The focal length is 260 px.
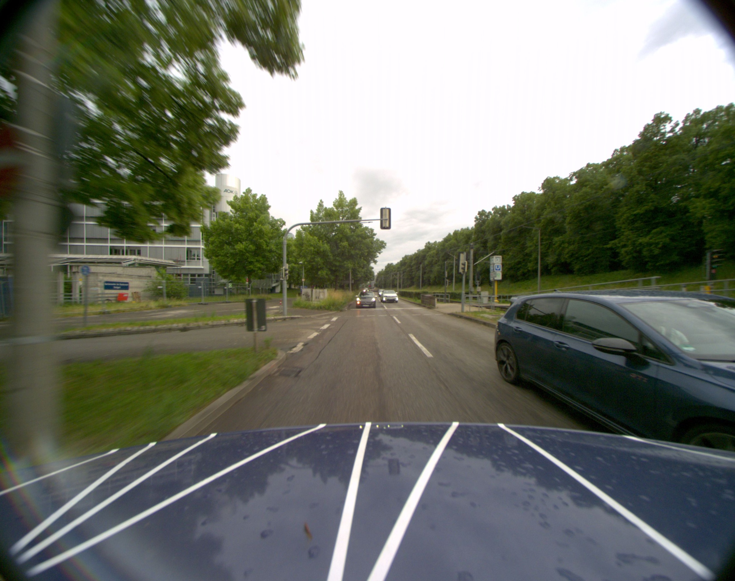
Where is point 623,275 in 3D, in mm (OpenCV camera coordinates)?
(30229, -2119, 30613)

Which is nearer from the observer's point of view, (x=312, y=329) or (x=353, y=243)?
(x=312, y=329)

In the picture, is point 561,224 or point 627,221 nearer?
point 627,221

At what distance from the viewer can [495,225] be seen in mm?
55411

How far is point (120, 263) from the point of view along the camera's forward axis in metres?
29.7

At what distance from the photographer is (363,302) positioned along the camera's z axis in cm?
2167

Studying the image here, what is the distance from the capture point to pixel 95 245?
140ft

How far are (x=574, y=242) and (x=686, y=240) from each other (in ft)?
38.2

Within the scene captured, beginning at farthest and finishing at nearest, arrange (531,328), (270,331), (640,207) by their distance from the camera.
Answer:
(640,207)
(270,331)
(531,328)

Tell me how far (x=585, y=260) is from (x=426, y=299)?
1105 inches

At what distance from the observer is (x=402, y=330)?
10.5 metres

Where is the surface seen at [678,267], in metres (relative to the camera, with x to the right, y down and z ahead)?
(33.59, -2.80, 27.95)

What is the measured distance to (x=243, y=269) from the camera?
31757 millimetres

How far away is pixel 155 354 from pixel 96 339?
15.7 feet

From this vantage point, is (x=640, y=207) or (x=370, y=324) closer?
(x=370, y=324)

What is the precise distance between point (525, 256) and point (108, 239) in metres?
73.3

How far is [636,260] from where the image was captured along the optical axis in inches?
1199

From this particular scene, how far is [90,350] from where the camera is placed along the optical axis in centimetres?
777

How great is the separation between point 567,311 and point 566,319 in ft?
3.25

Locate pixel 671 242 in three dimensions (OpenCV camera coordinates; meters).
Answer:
(30.44, -5.12, 25.97)

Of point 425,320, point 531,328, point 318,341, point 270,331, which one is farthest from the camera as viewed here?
point 425,320

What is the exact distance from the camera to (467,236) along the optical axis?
231ft

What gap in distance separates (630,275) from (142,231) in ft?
140
